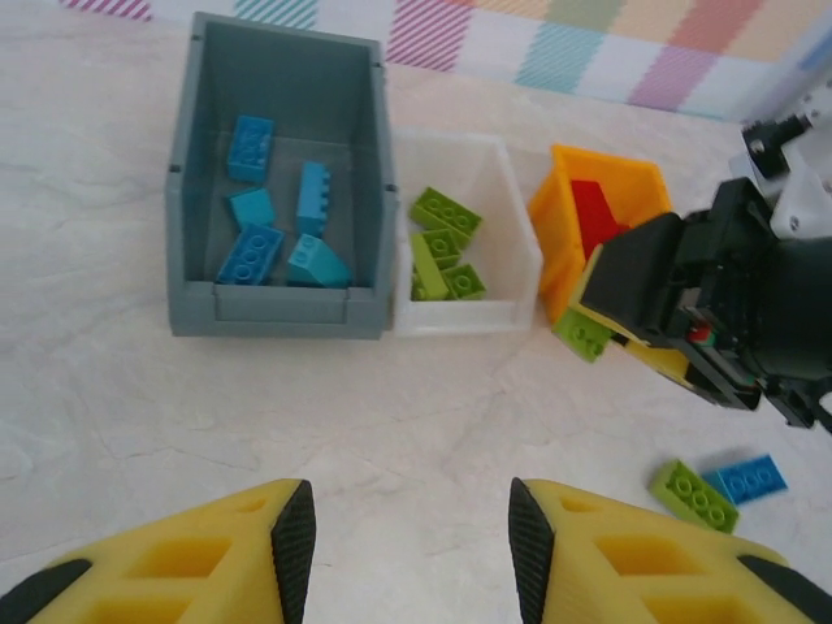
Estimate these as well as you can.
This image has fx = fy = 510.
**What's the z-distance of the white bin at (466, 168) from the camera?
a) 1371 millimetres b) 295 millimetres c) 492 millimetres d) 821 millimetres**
c

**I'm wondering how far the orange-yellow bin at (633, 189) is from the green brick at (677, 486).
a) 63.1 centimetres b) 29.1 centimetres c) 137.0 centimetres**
b

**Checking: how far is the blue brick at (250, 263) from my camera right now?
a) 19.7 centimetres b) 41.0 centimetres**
b

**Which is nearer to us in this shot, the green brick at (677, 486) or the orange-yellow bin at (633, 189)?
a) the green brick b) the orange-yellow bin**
a

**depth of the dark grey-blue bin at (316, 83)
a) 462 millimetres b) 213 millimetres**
a

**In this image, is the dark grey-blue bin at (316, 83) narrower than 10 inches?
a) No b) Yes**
b

